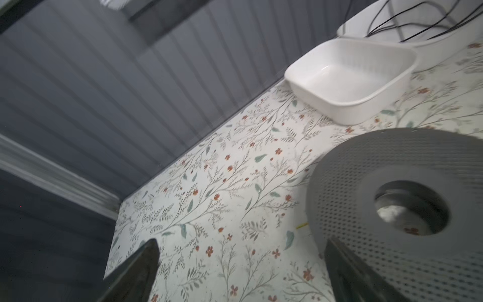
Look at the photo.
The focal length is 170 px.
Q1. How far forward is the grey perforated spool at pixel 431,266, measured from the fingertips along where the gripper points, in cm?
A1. Approximately 2 cm.

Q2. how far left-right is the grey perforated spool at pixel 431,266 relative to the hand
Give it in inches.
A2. About 6 in to the right, I think.

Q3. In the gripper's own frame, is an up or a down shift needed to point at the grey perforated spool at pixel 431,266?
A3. Move down.

